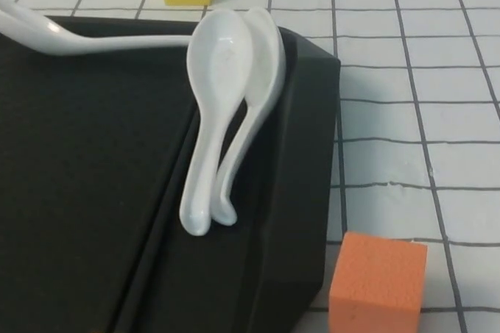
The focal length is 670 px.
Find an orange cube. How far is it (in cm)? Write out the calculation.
Pixel: (377, 289)
Endpoints: (330, 291), (421, 304)
Size in the image = √((421 - 330)² + (304 - 291)²) = 92 px
True size ≈ 3.3 cm
Distance = focal length × true size / size in the image = 670 × 3.3 / 92 = 24.0 cm
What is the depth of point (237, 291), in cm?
28.4
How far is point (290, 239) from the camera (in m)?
0.274
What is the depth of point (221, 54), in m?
0.385
